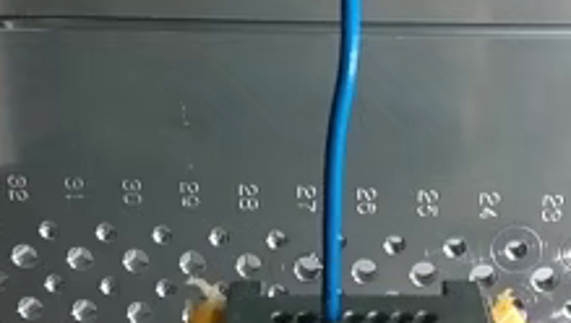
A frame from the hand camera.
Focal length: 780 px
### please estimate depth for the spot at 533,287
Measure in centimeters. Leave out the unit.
25.5

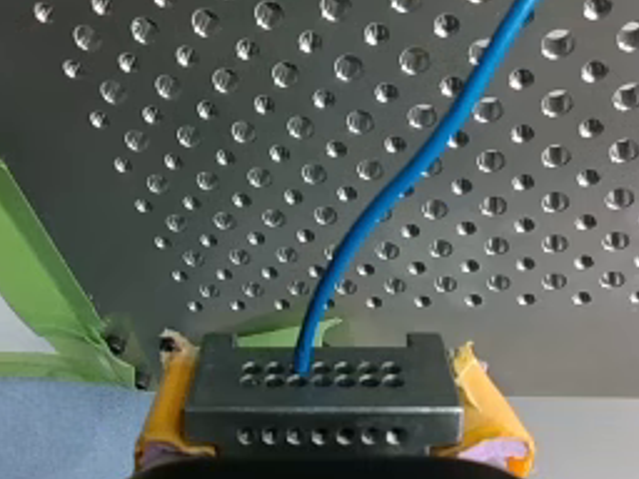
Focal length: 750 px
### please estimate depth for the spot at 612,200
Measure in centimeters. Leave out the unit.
25.7

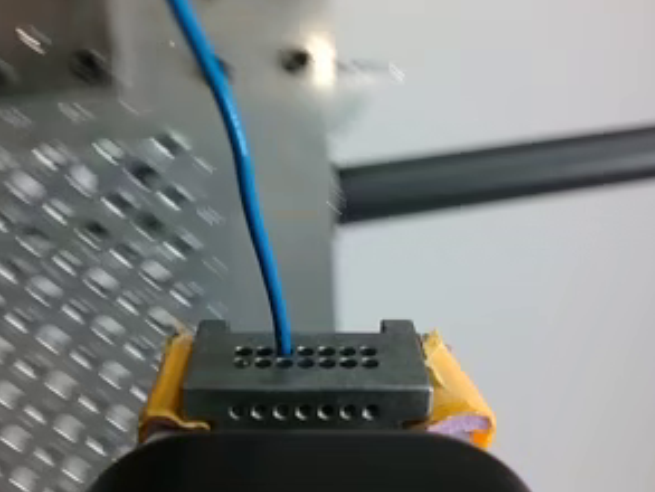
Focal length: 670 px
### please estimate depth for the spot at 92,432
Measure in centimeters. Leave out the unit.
26.6

